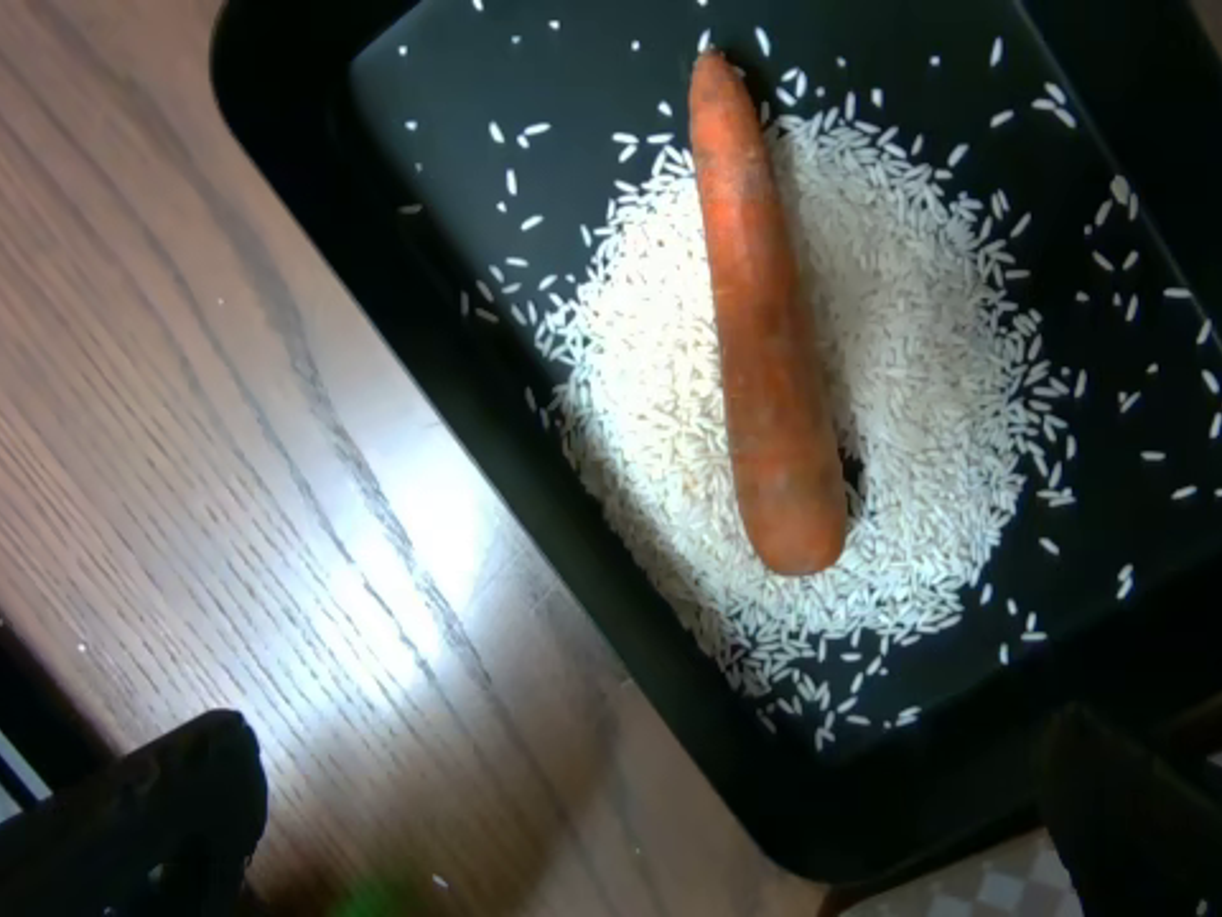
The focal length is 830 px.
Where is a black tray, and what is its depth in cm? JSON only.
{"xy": [1210, 233], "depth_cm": 20.3}
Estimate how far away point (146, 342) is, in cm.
24.8
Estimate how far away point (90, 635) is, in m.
0.271
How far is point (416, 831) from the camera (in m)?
0.275
